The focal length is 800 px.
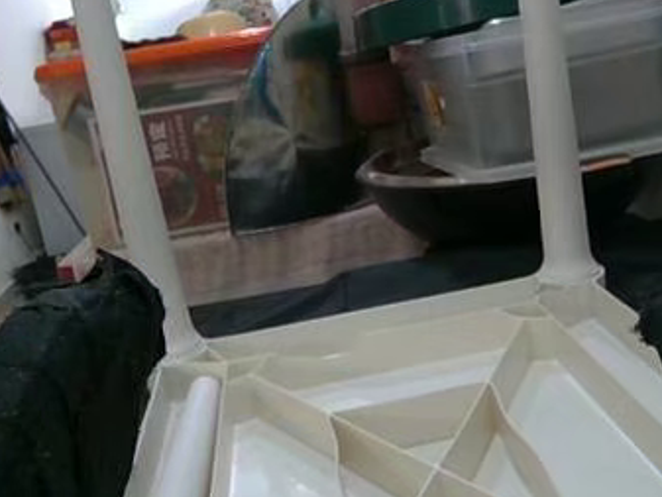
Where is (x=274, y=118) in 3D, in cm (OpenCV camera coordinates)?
(-8.0, -18.6, 114.9)

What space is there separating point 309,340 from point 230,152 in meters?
0.559

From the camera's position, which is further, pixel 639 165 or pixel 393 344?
pixel 639 165

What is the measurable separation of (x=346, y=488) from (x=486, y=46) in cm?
46.5

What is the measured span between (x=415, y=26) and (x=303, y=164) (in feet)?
1.204

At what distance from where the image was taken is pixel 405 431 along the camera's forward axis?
492 mm

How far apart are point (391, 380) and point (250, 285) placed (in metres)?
0.621

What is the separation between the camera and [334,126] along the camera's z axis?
119.5 centimetres

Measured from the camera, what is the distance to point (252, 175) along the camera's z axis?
114.9cm

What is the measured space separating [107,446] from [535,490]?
369 mm

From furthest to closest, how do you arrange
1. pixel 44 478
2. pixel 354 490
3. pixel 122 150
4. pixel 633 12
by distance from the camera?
pixel 633 12
pixel 122 150
pixel 354 490
pixel 44 478

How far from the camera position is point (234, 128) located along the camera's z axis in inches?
44.94

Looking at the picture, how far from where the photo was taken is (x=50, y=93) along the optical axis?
1.159 m

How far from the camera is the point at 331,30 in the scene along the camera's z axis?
1.174 metres

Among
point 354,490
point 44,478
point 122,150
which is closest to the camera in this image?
point 44,478

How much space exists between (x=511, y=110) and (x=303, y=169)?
0.444 metres

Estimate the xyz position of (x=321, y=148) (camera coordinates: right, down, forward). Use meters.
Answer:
(-0.013, -0.148, 1.183)

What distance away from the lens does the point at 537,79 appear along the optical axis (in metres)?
0.616

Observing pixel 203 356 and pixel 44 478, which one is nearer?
pixel 44 478

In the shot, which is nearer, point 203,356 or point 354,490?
point 354,490

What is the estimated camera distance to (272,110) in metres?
1.147

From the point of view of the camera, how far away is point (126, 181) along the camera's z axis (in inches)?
23.79

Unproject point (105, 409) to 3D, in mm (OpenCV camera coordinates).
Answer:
(-24, 17, 87)
